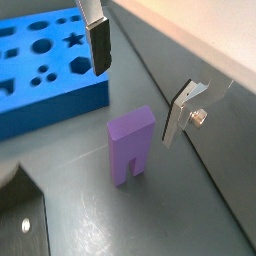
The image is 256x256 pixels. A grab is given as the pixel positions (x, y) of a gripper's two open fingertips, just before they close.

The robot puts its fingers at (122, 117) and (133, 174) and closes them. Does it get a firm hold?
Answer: Yes

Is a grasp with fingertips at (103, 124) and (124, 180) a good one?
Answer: Yes

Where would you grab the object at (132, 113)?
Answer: [[99, 161], [159, 128]]

